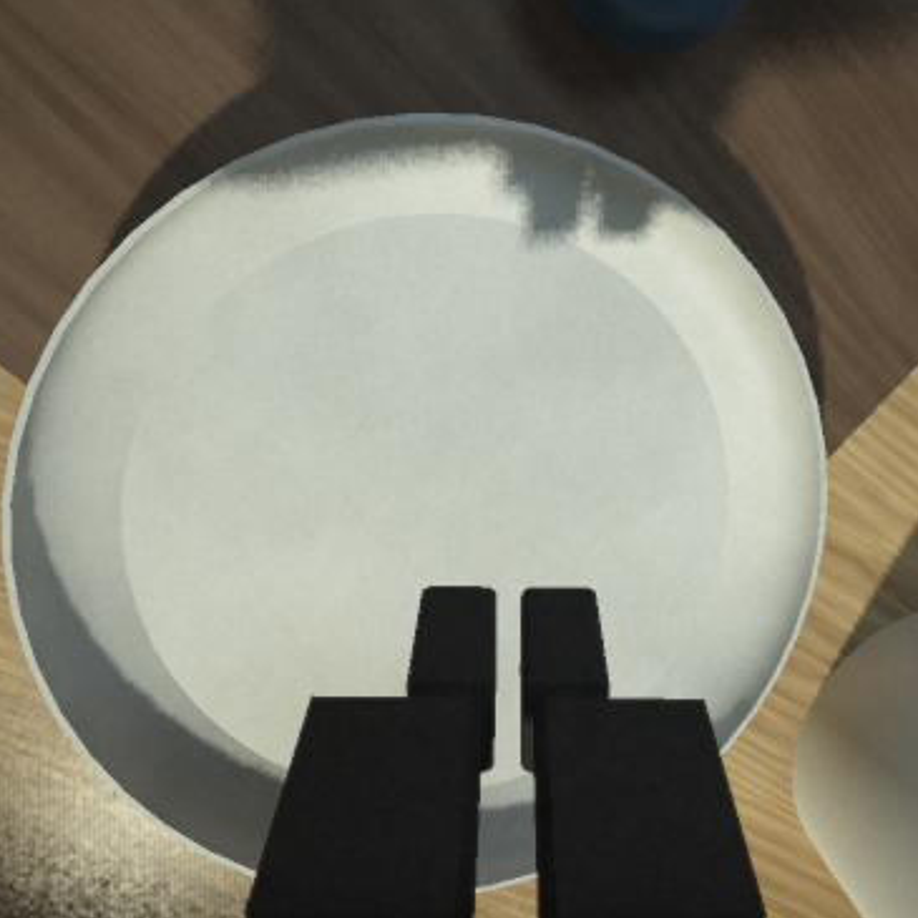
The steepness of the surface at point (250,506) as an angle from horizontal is 0°.
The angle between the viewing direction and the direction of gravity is 16°.
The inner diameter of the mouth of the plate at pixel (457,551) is 16.7 cm.
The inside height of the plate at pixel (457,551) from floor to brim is 1.5 cm.
